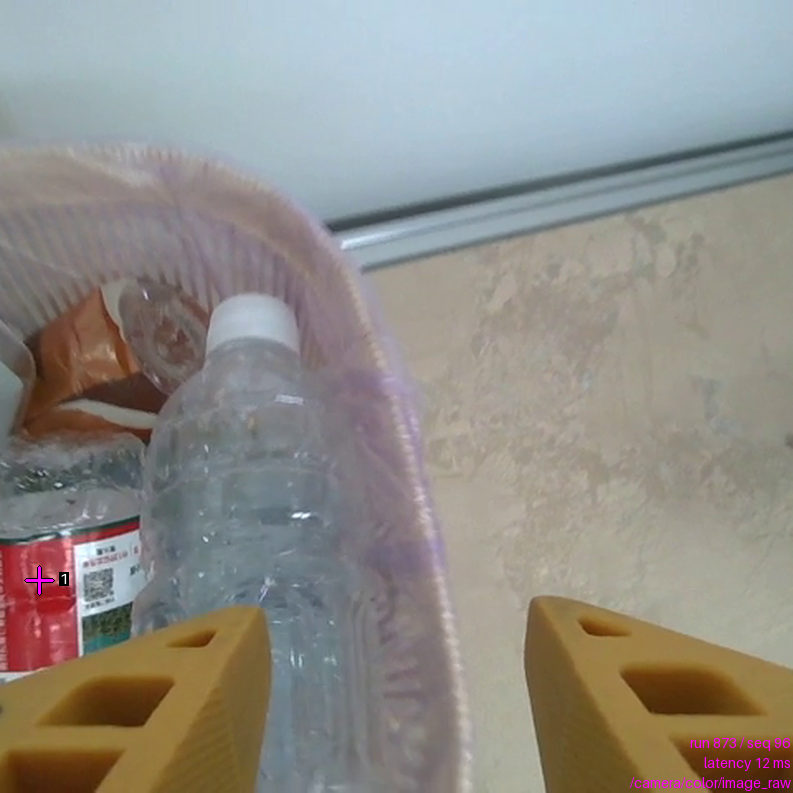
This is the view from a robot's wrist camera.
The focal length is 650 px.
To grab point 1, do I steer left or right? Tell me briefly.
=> Going by the photo, left.
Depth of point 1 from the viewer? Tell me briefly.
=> Roughly 18.6 cm.
